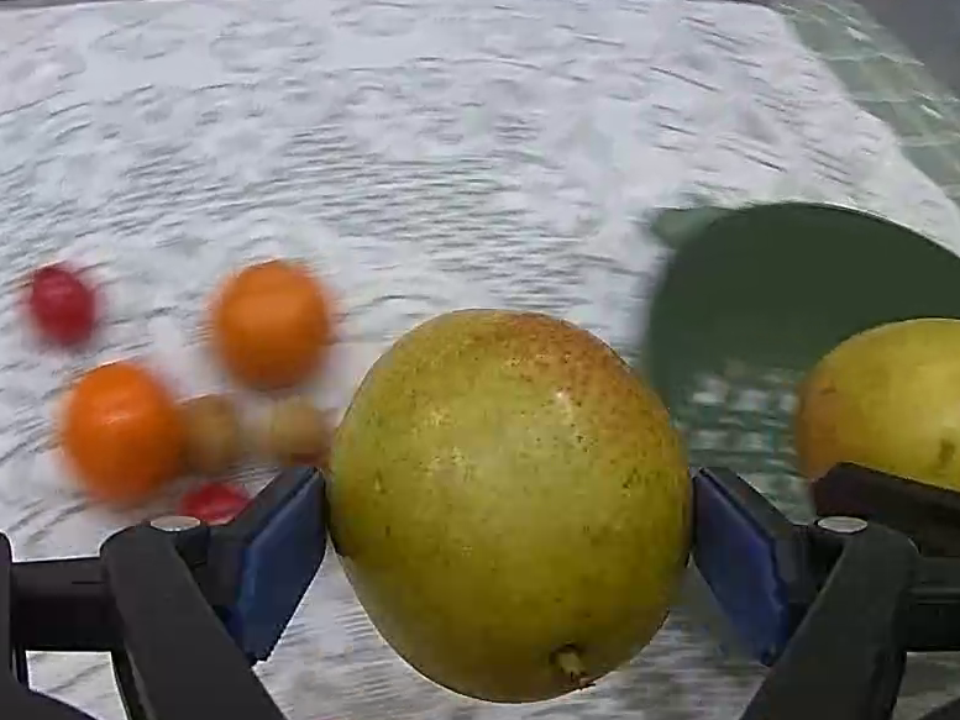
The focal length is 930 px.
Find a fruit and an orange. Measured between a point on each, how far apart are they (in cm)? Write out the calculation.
Fruit: pixel (508, 484), depth: about 12.7 cm
Orange: pixel (267, 316), depth: about 31.5 cm
Offset across the image: about 8.7 cm
Depth offset = 31.5 - 12.7 = 18.8 cm
Straight-line distance = sqrt(offset across the image^2 + depth offset^2) = sqrt(8.7^2 + 18.8^2) = 20.7 cm
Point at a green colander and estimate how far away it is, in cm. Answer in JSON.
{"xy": [761, 289], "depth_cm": 35.9}
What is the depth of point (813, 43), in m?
0.645
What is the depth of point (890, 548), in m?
0.095
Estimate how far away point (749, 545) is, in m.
0.116
